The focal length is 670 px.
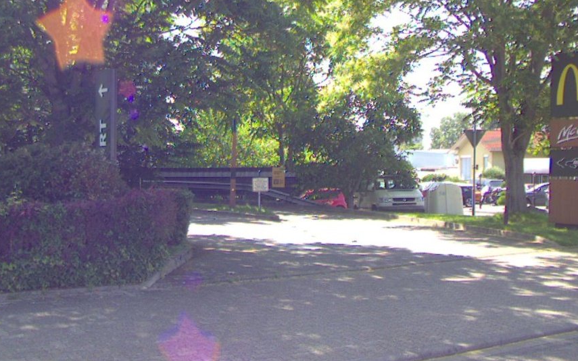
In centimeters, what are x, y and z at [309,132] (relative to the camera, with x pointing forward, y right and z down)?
(2703, 71, -184)

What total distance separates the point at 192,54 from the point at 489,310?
5.30 m

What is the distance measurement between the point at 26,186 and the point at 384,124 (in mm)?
21186

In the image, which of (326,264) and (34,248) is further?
(326,264)

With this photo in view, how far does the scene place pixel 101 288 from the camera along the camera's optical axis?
7.75m

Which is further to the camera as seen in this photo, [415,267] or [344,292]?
[415,267]

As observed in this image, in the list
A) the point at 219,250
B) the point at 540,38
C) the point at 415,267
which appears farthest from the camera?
the point at 540,38

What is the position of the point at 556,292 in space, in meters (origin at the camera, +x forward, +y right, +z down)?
(9.88, 3.52, 1.45)

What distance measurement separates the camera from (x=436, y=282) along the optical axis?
9871 millimetres

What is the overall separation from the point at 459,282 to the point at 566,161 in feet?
31.6

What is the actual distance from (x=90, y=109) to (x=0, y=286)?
145 inches

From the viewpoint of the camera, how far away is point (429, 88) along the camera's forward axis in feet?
64.5

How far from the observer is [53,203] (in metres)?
7.46

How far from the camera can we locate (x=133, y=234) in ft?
27.2

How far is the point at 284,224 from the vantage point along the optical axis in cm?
1859

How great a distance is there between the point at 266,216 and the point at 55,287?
14085 millimetres

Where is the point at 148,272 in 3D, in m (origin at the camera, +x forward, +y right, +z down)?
(8.70, -1.88, 1.18)

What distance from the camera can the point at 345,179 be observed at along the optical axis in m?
30.7

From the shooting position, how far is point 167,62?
9963 millimetres

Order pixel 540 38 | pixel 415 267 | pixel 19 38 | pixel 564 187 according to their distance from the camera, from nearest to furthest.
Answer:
1. pixel 19 38
2. pixel 415 267
3. pixel 564 187
4. pixel 540 38

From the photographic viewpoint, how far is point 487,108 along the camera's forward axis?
19.9m

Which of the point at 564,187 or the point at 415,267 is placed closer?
the point at 415,267

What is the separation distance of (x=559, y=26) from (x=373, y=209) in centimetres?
893
